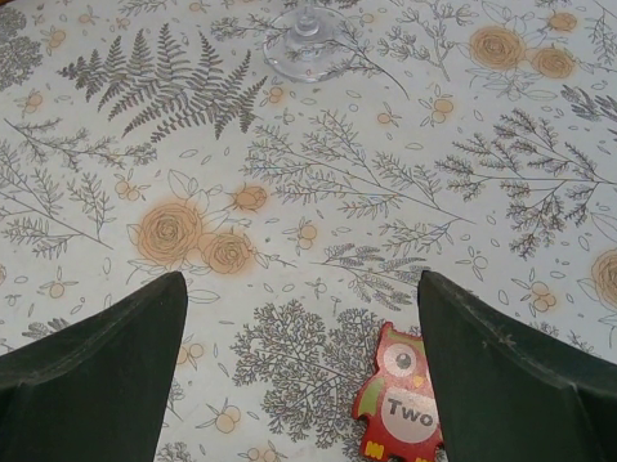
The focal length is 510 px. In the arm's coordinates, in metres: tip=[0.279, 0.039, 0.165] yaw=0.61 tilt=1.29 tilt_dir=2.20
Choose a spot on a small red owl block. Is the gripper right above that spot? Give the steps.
Small red owl block: pixel (396, 399)
Where the gripper would land: (316, 362)
Error right in the image ≈ 0.042 m
Error up in the image ≈ -0.022 m
Image right, in the arm's axes = (cos(yaw), sin(yaw)) = (cos(0.61), sin(0.61)) = (0.820, 0.573)
Image up, in the arm's axes = (-sin(yaw), cos(yaw)) = (-0.573, 0.820)
Move = error right × image right + error up × image up = 0.042 × (0.820, 0.573) + (-0.022) × (-0.573, 0.820) = (0.047, 0.006) m
New position = tip + move = (0.279, 0.039) + (0.047, 0.006) = (0.326, 0.045) m
Distance to move = √(0.047² + 0.006²) = 0.047 m
Lined up (within 0.02 m)? 0.047 ≥ 0.02, so no
